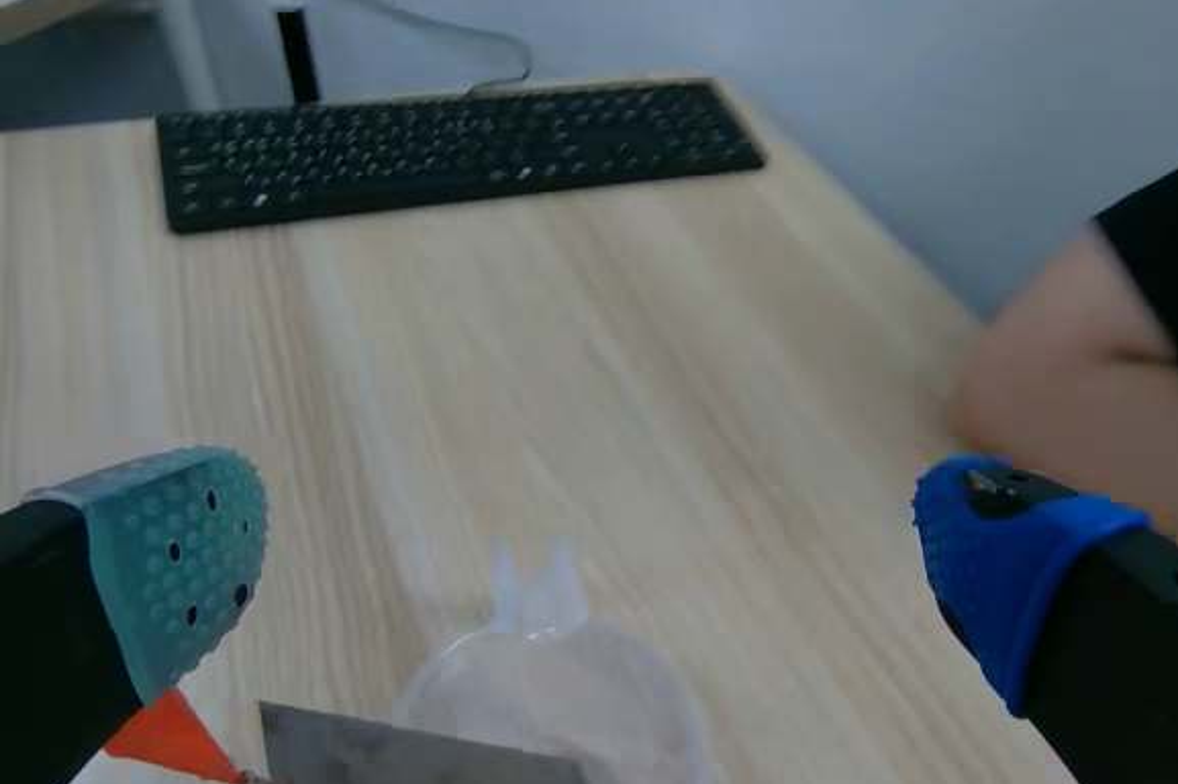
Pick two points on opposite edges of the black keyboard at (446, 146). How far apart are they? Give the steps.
True size: about 41.0 cm
Endpoints: (161, 175), (734, 118)
Size in pixels = sqrt((734 - 161)^2 + (175 - 118)^2) = 576 px
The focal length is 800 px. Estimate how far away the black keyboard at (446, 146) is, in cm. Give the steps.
Depth = focal length * true size / size in pixels = 800 * 41.0 / 576 = 56.9 cm
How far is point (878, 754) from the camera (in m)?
0.331
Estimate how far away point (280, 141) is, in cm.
53.3
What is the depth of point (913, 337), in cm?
51.2
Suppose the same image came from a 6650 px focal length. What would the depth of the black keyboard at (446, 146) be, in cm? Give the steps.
Depth = focal length * true size / size in pixels = 6650 * 41.0 / 576 = 473.4 cm
